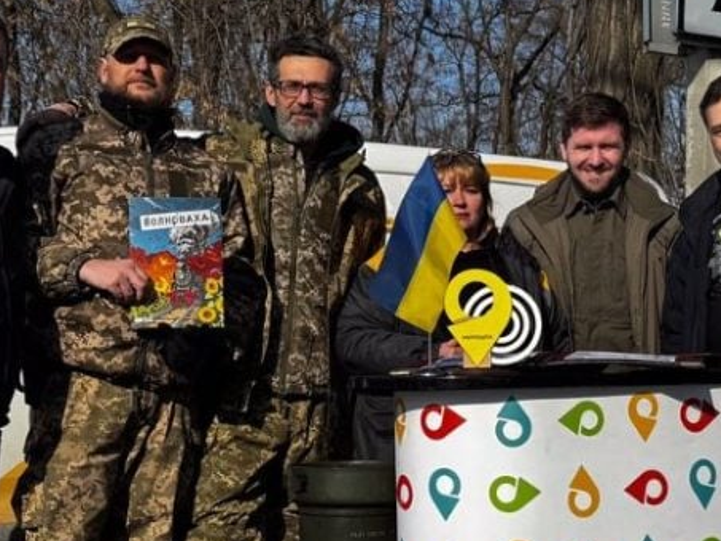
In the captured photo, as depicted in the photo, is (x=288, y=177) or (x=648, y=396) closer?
(x=648, y=396)

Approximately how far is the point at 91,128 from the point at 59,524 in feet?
3.62

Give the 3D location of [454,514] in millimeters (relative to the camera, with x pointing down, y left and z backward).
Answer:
(432, -166, -2512)

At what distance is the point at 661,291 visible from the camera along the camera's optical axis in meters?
4.20

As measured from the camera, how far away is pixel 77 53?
37.0ft

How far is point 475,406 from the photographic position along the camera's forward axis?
8.24 feet

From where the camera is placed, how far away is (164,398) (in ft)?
13.0

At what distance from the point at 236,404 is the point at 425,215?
142 cm

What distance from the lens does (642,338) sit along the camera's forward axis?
4.21 meters

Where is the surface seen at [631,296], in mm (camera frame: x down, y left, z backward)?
(78, -797, -4213)

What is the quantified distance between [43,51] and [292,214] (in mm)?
7978

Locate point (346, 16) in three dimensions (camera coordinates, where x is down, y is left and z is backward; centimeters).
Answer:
(-215, 12, -1227)

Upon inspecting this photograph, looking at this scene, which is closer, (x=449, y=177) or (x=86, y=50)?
(x=449, y=177)

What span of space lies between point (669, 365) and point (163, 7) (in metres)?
8.71

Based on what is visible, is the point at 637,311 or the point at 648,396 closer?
the point at 648,396

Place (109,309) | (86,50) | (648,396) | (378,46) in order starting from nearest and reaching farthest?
1. (648,396)
2. (109,309)
3. (86,50)
4. (378,46)

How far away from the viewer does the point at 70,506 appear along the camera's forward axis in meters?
3.86

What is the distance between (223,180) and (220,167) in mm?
38

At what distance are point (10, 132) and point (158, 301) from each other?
5.08ft

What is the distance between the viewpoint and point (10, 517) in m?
4.80

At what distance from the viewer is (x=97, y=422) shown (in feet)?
12.8

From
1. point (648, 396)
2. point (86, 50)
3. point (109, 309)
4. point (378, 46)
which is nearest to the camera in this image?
point (648, 396)

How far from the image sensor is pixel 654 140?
8.87 meters
